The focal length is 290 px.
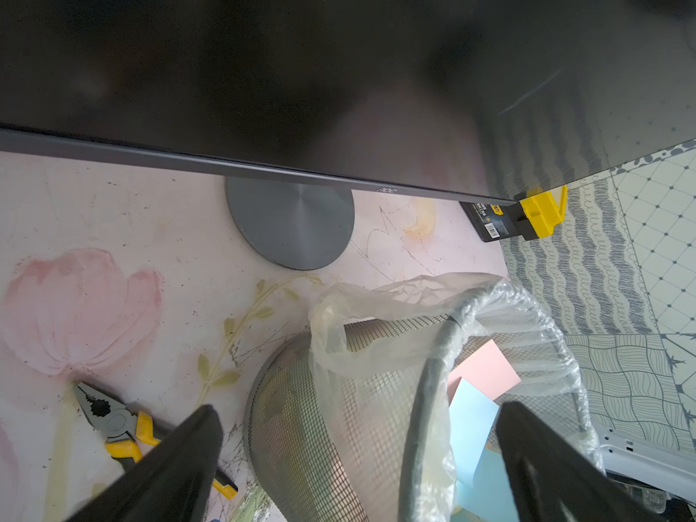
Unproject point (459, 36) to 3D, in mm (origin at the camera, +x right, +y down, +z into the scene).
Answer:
(46, -88, 118)

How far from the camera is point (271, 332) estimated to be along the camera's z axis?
1.218ft

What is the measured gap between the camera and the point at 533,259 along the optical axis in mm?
819

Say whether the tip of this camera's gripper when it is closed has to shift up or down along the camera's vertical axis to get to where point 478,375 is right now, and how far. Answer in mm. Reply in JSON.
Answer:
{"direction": "down", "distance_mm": 49}

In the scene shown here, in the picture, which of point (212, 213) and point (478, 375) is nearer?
point (478, 375)

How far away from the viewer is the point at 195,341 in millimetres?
320

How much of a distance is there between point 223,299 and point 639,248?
0.872m

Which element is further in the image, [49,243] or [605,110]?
[49,243]

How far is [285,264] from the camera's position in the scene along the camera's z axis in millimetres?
389

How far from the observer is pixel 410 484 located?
0.124 meters

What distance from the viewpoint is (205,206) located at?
0.352 metres

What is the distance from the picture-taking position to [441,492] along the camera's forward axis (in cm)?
12.3

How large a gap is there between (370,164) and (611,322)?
84.0 centimetres

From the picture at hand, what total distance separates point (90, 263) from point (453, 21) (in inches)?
13.36

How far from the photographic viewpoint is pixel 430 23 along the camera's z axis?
0.362 ft

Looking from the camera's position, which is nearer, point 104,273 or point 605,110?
point 605,110

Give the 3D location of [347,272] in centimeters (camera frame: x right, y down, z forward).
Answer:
(0.0, 1.6, 45.9)

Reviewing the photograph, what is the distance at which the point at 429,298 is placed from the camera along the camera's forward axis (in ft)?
0.685

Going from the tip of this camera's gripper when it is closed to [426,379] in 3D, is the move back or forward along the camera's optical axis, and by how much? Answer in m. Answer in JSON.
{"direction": "forward", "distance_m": 0.045}

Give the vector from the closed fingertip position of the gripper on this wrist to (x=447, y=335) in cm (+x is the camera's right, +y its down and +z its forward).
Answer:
(4.9, -1.2, 5.8)

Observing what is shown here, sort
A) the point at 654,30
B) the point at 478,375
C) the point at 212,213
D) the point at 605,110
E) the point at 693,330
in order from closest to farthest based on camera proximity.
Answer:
the point at 654,30
the point at 605,110
the point at 478,375
the point at 212,213
the point at 693,330

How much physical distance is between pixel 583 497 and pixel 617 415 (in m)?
1.002

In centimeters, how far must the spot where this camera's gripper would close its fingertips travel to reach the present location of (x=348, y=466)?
7.2

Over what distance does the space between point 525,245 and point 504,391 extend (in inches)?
26.87

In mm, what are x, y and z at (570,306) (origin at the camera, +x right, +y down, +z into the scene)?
(608, 115, 774)

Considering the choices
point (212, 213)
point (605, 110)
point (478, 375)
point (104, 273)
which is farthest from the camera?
point (212, 213)

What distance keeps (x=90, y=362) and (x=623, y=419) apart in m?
1.091
